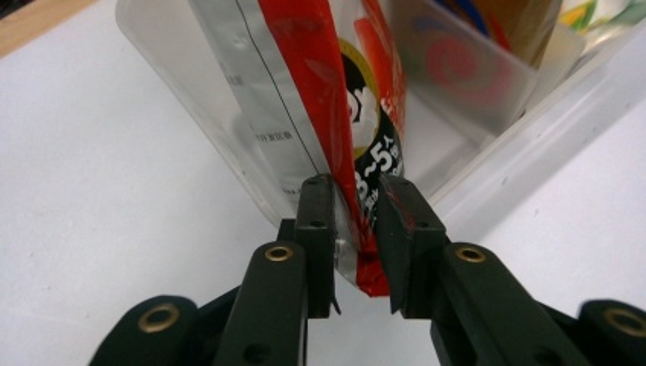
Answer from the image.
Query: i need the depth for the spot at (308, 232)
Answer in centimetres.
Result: 7.5
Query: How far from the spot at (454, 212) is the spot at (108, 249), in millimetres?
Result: 198
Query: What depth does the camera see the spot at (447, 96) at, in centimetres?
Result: 18.4
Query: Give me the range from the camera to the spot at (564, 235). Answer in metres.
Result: 0.166
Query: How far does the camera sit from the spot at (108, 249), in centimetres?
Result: 19.2
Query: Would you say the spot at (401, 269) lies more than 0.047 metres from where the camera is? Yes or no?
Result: yes
